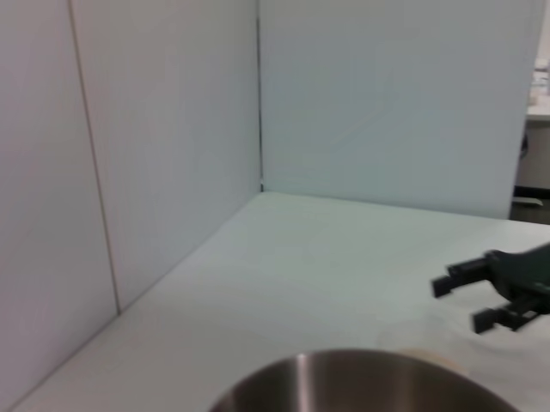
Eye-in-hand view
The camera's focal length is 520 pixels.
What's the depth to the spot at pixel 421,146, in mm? 785 mm.
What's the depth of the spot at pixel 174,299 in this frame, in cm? 61 cm.
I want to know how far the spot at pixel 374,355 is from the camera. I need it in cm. 40 cm.
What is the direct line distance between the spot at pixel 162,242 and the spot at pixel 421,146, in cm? 41 cm.
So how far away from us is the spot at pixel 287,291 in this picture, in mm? 617 mm.
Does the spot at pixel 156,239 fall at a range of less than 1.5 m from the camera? Yes.
